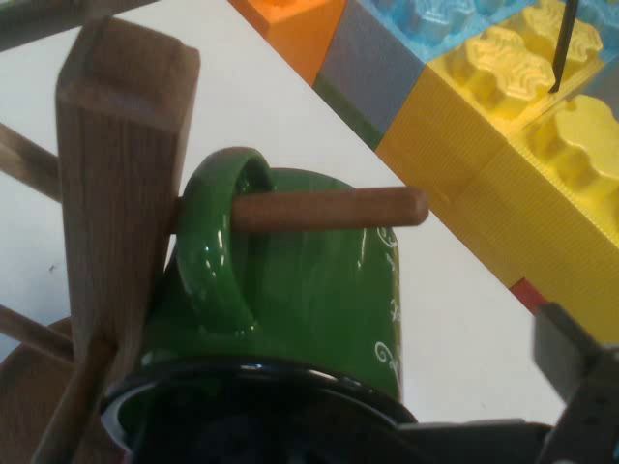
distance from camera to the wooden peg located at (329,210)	13.3 centimetres
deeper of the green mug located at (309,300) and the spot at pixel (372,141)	The spot at pixel (372,141)
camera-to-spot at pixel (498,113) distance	82.1 centimetres
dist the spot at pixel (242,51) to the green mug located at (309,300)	45.5 centimetres
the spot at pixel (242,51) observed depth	56.2 centimetres
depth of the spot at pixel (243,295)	14.4 centimetres
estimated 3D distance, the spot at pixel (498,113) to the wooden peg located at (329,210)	75.2 centimetres
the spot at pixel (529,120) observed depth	84.0 centimetres
